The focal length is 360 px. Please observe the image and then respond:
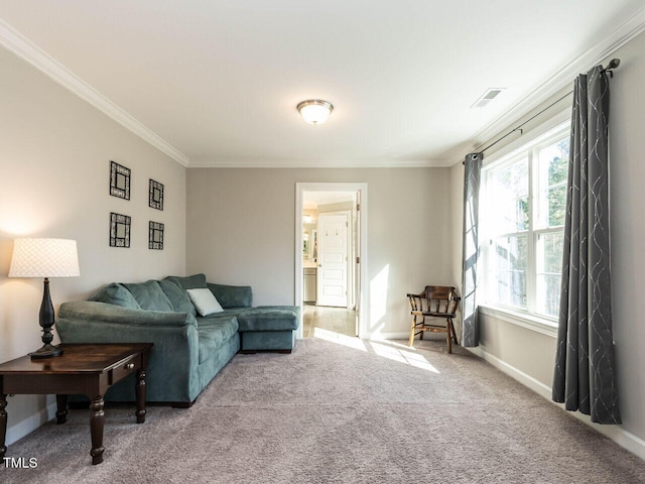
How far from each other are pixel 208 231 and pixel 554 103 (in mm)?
4229

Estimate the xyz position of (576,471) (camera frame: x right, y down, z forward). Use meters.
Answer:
(1.37, 1.23, 1.92)

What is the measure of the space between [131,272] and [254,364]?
5.19 ft

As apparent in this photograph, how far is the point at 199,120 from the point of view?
3.55 meters

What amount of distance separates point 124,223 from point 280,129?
72.3 inches

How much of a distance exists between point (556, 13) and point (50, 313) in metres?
3.47

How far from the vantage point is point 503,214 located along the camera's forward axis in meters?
3.82

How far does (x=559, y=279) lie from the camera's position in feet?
9.36

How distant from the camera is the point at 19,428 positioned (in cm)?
225

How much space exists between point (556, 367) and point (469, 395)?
2.47ft

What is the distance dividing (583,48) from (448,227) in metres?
2.88

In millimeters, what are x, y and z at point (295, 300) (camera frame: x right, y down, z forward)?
(-375, 828, 5004)

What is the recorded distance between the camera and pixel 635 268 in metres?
2.07

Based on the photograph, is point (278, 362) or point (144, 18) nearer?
point (144, 18)

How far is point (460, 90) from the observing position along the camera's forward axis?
2.93 m

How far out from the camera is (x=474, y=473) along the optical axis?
74.5 inches

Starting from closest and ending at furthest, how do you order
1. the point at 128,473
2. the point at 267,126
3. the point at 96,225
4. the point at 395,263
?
the point at 128,473 < the point at 96,225 < the point at 267,126 < the point at 395,263

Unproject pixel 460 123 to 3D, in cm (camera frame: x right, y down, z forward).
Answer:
(142, -122, 367)

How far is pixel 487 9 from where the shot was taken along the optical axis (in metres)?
1.96

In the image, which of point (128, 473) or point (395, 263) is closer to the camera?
point (128, 473)

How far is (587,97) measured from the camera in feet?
7.62

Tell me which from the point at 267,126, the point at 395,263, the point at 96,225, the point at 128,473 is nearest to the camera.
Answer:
the point at 128,473

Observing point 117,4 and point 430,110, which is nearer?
point 117,4
